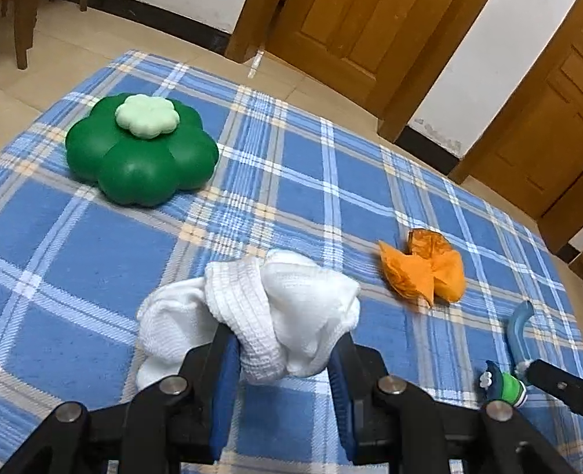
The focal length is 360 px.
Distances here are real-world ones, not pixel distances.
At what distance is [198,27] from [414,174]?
5.650 feet

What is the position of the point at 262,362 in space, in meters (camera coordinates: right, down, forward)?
(-0.009, 0.038, 0.102)

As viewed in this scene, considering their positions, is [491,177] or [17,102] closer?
[17,102]

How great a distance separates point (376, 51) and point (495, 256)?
5.618 ft

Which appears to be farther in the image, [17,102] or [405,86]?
[405,86]

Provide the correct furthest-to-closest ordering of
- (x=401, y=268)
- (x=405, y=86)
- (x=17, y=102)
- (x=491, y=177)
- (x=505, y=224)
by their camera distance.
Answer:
(x=491, y=177), (x=405, y=86), (x=17, y=102), (x=505, y=224), (x=401, y=268)

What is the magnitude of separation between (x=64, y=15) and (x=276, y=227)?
2.135m

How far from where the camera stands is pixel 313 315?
10.2cm

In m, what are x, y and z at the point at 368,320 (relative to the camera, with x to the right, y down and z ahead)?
(0.045, 0.049, 0.203)

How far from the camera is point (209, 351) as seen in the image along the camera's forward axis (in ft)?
0.295

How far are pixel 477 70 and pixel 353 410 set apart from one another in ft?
5.761

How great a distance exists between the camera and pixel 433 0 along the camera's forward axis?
1.373 metres

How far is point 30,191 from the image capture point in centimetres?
16.1

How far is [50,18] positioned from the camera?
1.353 m

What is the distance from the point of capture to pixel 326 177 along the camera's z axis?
0.279 m

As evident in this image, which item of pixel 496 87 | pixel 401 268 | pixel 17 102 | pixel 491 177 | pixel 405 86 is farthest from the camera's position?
pixel 491 177

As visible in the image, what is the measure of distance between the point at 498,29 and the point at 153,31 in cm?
174.8

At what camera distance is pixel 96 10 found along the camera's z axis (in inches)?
61.83

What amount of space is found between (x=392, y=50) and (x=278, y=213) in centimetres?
177.6

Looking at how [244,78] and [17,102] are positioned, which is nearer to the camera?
[17,102]

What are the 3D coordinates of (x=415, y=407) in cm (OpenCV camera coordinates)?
(2.7, 3.7, 6.7)

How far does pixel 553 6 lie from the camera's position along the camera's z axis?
1021 mm

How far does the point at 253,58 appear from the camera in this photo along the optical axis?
1.769 m
